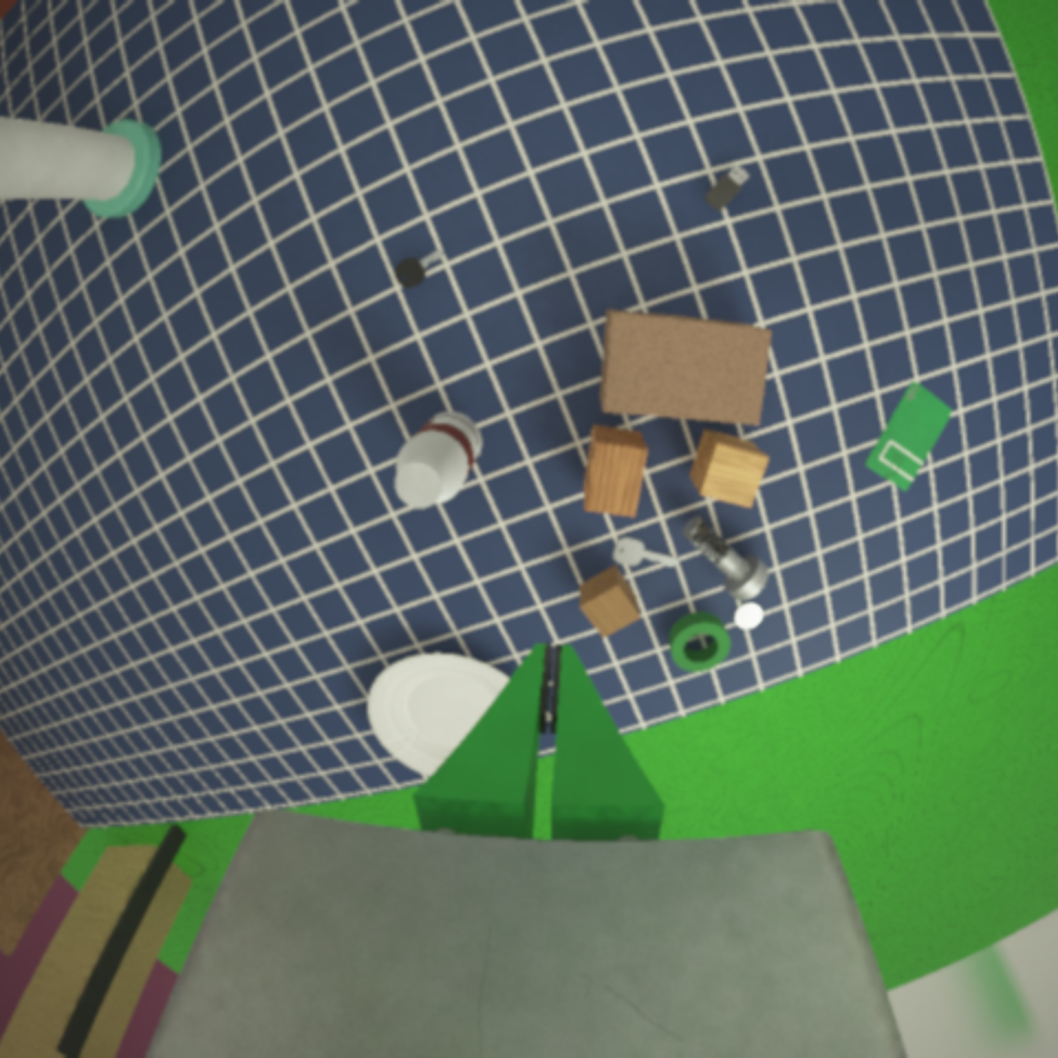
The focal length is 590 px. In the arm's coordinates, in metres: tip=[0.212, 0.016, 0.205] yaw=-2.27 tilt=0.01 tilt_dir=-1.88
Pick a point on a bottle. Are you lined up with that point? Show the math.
Bottle: at (437, 459)
Where the gripper would land: (566, 426)
Error right in the picture ≈ -0.081 m
Error up in the picture ≈ -0.002 m
Picture right, in the arm's axes = (cos(yaw), sin(yaw)) = (cos(-2.27), sin(-2.27)) = (-0.644, -0.765)
Picture up, in the arm's axes = (-sin(yaw), cos(yaw)) = (0.765, -0.644)
Move = error right × picture right + error up × picture up = -0.081 × (-0.644, -0.765) + (-0.002) × (0.765, -0.644) = (0.051, 0.063) m
Goal = tip + move = (0.212, 0.016) + (0.051, 0.063) = (0.263, 0.079) m
Length of the move = √(0.051² + 0.063²) = 0.081 m
Lined up (within 0.02 m)? 0.081 ≥ 0.02, so no
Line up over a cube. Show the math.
Cube: at (609, 602)
Where the gripper would land: (566, 426)
Error right in the picture ≈ 0.037 m
Error up in the picture ≈ -0.135 m
Picture right, in the arm's axes = (cos(yaw), sin(yaw)) = (cos(-2.27), sin(-2.27)) = (-0.644, -0.765)
Picture up, in the arm's axes = (-sin(yaw), cos(yaw)) = (0.765, -0.644)
Move = error right × picture right + error up × picture up = 0.037 × (-0.644, -0.765) + (-0.135) × (0.765, -0.644) = (-0.127, 0.059) m
Goal = tip + move = (0.212, 0.016) + (-0.127, 0.059) = (0.085, 0.075) m
Length of the move = √((-0.127)² + 0.059²) = 0.140 m
Lined up before moving (within 0.02 m)? 0.140 ≥ 0.02, so no
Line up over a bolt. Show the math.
Bolt: at (737, 569)
Where the gripper would land: (566, 426)
Error right in the picture ≈ 0.140 m
Error up in the picture ≈ -0.108 m
Picture right, in the arm's axes = (cos(yaw), sin(yaw)) = (cos(-2.27), sin(-2.27)) = (-0.644, -0.765)
Picture up, in the arm's axes = (-sin(yaw), cos(yaw)) = (0.765, -0.644)
Move = error right × picture right + error up × picture up = 0.140 × (-0.644, -0.765) + (-0.108) × (0.765, -0.644) = (-0.173, -0.038) m
Goal = tip + move = (0.212, 0.016) + (-0.173, -0.038) = (0.039, -0.022) m
Length of the move = √((-0.173)² + (-0.038)²) = 0.177 m
Lined up before moving (within 0.02 m)? 0.177 ≥ 0.02, so no
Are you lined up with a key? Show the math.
Key: at (638, 552)
Where the gripper would land: (566, 426)
Error right in the picture ≈ 0.061 m
Error up in the picture ≈ -0.105 m
Picture right, in the arm's axes = (cos(yaw), sin(yaw)) = (cos(-2.27), sin(-2.27)) = (-0.644, -0.765)
Picture up, in the arm's axes = (-sin(yaw), cos(yaw)) = (0.765, -0.644)
Move = error right × picture right + error up × picture up = 0.061 × (-0.644, -0.765) + (-0.105) × (0.765, -0.644) = (-0.120, 0.021) m
Goal = tip + move = (0.212, 0.016) + (-0.120, 0.021) = (0.092, 0.037) m
Length of the move = √((-0.120)² + 0.021²) = 0.122 m
Lined up (within 0.02 m)? 0.122 ≥ 0.02, so no
